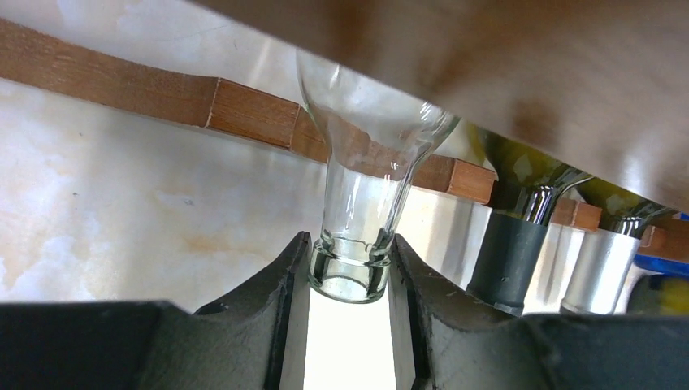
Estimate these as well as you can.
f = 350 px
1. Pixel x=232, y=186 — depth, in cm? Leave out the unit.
15
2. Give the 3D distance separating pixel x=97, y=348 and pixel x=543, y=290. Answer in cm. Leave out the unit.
28
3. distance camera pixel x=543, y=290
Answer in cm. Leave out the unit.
25
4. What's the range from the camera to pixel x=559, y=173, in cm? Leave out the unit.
17
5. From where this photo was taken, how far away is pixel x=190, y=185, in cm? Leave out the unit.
14
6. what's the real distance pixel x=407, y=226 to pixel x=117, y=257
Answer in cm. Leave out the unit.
13
